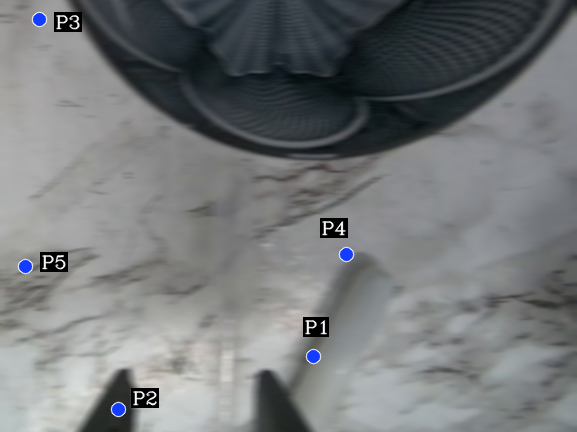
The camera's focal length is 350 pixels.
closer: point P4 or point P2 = point P2
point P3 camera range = 11 cm
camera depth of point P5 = 12 cm
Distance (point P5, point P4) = 12 cm
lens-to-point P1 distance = 14 cm
